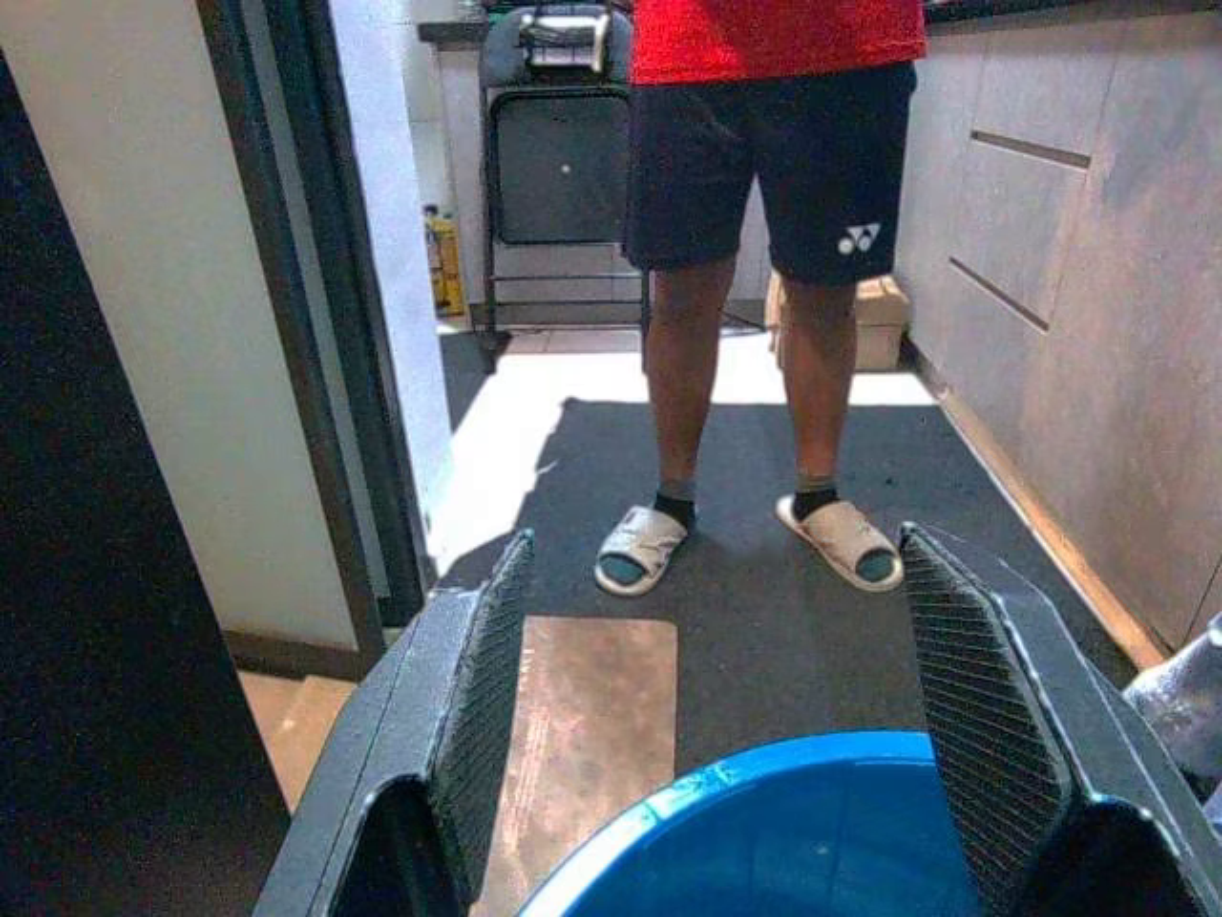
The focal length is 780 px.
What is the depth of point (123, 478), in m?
0.206
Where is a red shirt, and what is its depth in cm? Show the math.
Location: (690, 39)
Edges: (634, 42), (923, 42)
Size in pixels = 923 - 634 = 289 px
Physical size ≈ 34.3 cm
Depth = focal length * physical size / size in pixels = 780 * 34.3 / 289 = 92.6 cm
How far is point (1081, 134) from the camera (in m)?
1.160
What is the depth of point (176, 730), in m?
0.230
